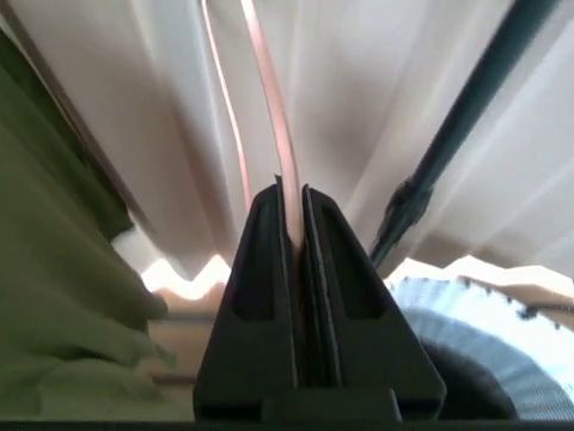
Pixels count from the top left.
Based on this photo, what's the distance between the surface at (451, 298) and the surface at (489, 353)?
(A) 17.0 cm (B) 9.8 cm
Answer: (A) 17.0 cm
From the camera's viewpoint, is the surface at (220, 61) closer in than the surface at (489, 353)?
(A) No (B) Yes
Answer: (B) Yes
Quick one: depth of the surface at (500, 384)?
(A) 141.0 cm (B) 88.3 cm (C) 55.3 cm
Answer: (B) 88.3 cm
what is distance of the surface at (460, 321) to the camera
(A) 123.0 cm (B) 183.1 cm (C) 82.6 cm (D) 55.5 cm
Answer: (C) 82.6 cm
